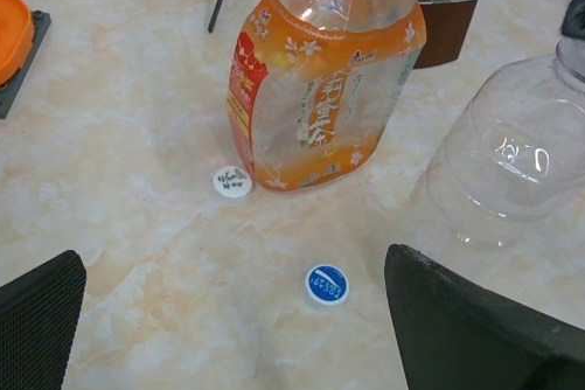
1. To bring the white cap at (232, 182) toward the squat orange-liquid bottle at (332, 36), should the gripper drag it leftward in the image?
No
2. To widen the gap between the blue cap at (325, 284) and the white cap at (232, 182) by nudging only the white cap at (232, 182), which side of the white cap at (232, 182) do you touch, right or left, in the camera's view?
Right
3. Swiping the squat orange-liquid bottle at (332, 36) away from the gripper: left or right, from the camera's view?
Right
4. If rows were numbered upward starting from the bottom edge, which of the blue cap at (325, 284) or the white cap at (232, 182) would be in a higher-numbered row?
The white cap
